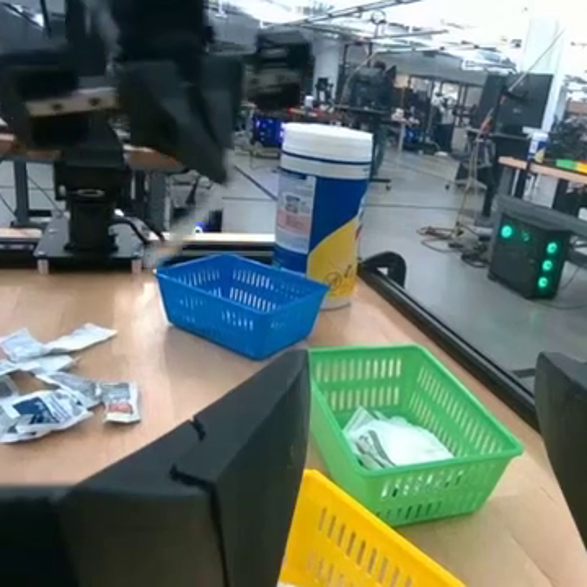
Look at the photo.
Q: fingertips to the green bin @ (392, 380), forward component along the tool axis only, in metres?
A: 0.303 metres.
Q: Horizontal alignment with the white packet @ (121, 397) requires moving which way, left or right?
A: Left.
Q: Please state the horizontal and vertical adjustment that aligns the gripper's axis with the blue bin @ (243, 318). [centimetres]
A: 12.9 centimetres to the left, 14.5 centimetres down.
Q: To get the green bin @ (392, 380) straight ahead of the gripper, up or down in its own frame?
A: Down.
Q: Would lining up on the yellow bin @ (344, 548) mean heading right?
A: No.
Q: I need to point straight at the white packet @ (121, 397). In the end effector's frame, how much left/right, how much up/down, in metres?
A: 0.211 metres to the left, 0.174 metres down.
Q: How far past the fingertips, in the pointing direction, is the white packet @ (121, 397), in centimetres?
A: 27.8 centimetres.
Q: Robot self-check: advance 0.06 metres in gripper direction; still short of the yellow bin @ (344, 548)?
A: Yes.
